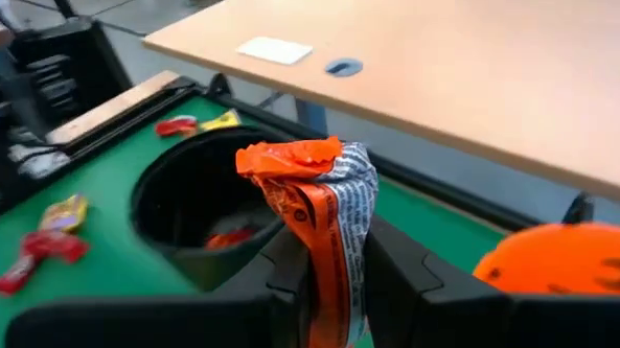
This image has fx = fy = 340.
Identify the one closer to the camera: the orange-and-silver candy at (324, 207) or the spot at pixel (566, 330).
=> The spot at pixel (566, 330)
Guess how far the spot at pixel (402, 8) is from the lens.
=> 85.9 cm
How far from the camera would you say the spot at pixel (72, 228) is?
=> 47.7 cm
